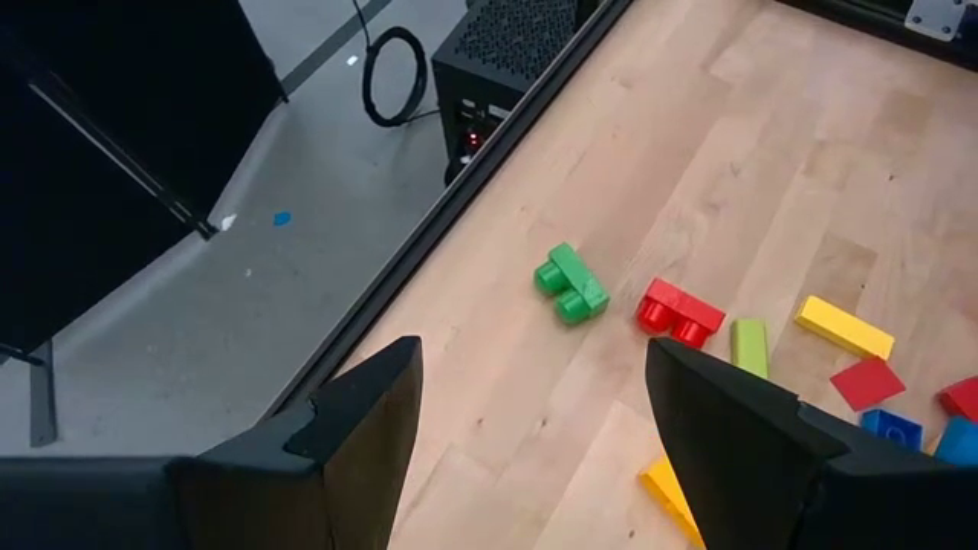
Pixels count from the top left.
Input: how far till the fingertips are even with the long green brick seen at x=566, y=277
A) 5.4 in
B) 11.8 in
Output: B
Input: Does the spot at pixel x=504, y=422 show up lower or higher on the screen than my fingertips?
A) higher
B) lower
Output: B
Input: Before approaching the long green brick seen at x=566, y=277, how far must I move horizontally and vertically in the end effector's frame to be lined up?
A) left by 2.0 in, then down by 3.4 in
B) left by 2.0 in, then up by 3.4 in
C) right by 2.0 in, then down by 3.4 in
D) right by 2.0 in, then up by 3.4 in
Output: C
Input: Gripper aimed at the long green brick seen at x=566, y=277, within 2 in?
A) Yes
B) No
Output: B
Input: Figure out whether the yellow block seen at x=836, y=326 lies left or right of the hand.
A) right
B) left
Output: A
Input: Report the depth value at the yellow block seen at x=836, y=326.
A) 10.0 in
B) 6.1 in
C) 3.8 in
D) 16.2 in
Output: D
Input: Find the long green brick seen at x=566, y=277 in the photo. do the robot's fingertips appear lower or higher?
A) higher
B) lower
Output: B
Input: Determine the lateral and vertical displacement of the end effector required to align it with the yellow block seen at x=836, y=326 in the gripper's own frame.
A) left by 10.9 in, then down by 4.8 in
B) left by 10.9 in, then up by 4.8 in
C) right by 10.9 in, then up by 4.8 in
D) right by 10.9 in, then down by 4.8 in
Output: D
